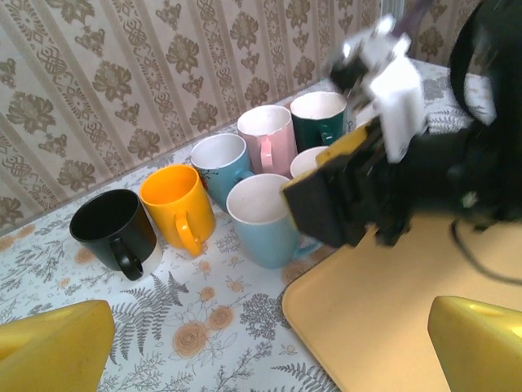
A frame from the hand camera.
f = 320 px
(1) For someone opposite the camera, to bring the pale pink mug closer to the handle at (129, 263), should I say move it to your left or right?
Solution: Right
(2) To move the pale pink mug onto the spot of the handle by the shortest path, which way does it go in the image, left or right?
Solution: Left
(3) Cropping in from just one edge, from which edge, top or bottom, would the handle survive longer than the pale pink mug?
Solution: Top
